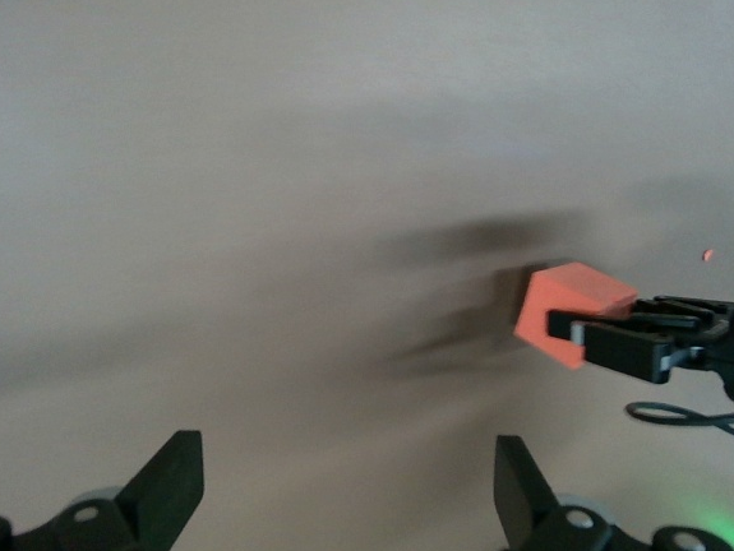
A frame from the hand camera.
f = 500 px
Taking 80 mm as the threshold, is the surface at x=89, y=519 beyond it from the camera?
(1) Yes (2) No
1
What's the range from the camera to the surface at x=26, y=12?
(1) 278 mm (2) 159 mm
1
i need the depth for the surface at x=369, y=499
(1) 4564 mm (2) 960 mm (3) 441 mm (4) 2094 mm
3
